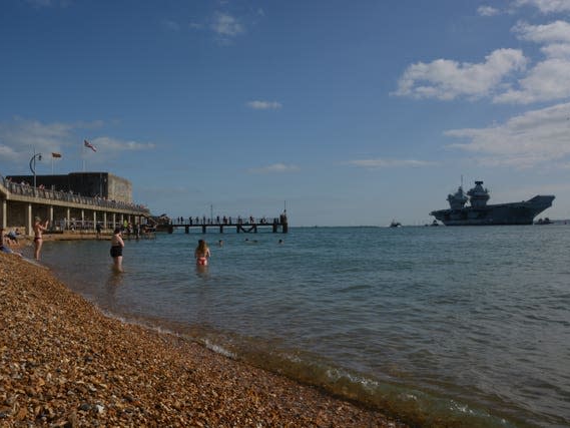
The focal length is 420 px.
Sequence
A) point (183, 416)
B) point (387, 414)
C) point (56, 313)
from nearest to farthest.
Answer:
point (183, 416)
point (387, 414)
point (56, 313)

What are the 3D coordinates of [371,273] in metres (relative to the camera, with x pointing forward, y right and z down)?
(18.28, 3.71, 2.55)

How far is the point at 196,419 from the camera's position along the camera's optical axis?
11.4ft

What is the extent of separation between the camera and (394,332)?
7877 mm

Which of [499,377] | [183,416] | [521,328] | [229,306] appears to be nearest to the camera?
[183,416]

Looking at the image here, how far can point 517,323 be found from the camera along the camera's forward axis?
8.59 metres

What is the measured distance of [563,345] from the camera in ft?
23.1

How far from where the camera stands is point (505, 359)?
6.27 metres

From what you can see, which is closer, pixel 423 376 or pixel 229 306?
pixel 423 376

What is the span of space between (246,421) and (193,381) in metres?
1.08

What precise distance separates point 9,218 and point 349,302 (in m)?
35.8

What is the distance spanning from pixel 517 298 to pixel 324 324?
639cm

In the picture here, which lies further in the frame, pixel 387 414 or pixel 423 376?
pixel 423 376

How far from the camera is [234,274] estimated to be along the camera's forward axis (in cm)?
1748

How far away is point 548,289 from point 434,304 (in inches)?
204

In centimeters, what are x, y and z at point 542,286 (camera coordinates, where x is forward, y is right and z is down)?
(1399, 848, 238)

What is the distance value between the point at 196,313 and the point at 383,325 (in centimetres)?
405

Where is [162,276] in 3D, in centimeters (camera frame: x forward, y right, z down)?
(1632, -470, 239)

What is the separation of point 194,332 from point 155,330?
694 millimetres

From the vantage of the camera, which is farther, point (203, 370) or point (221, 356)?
point (221, 356)

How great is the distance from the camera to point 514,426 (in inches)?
169

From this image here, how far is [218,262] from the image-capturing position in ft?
77.7

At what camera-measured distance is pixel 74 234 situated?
41.1 metres
